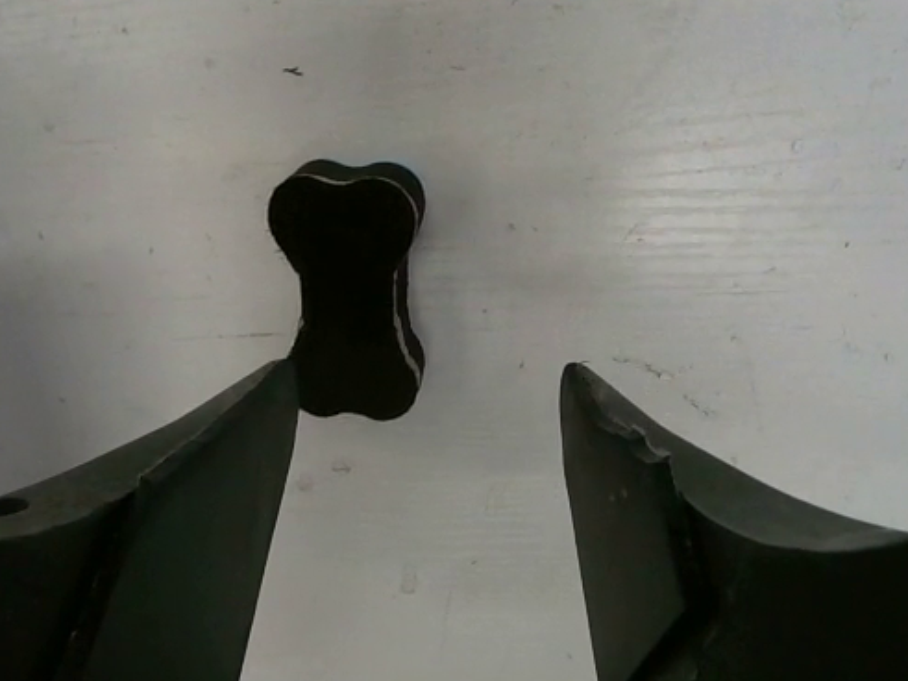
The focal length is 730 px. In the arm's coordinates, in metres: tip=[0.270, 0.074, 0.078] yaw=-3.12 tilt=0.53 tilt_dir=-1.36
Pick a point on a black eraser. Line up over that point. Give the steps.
Black eraser: at (348, 287)
Where the gripper would land: (461, 272)
Offset right in the image ≈ -0.029 m
Offset up in the image ≈ 0.001 m
Image right, in the arm's axes = (cos(yaw), sin(yaw)) = (cos(-3.12), sin(-3.12)) = (-1.000, -0.022)
Image up, in the arm's axes = (-sin(yaw), cos(yaw)) = (0.022, -1.000)
Move = offset right × image right + offset up × image up = -0.029 × (-1.000, -0.022) + 0.001 × (0.022, -1.000) = (0.029, 0.000) m
New position = tip + move = (0.270, 0.074) + (0.029, 0.000) = (0.299, 0.074) m
Distance to move = √(0.029² + 0.000²) = 0.029 m
Lined up to begin with (within 0.02 m)? 0.029 ≥ 0.02, so no
